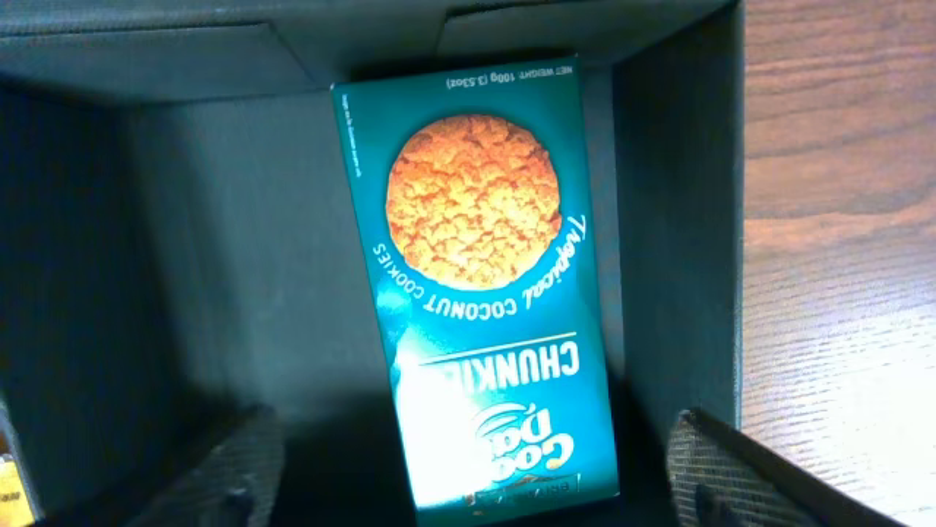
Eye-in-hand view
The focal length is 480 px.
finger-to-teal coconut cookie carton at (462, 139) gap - 9.0 cm
